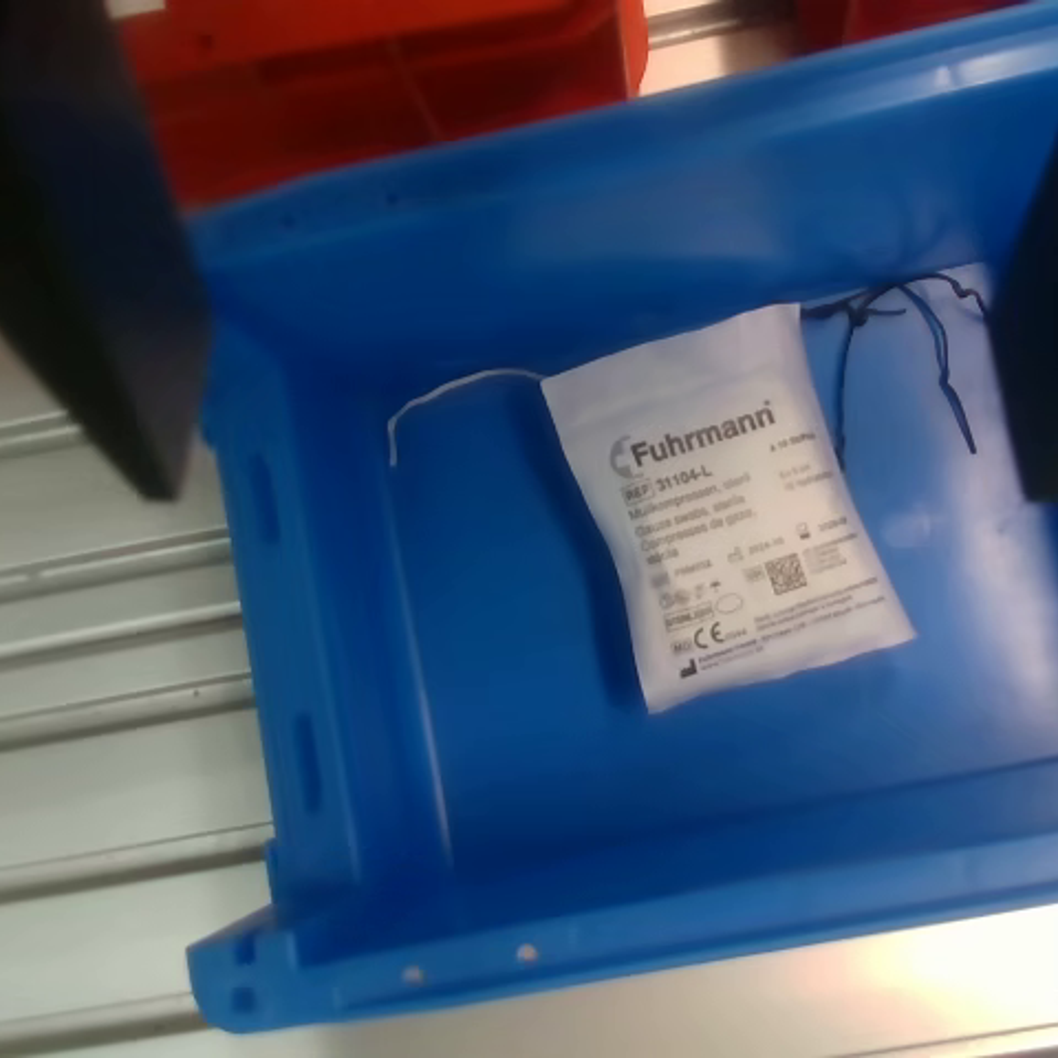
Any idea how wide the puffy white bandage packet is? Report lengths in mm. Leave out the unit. 59
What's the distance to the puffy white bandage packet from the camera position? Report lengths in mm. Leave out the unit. 320
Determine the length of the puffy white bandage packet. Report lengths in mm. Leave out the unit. 85
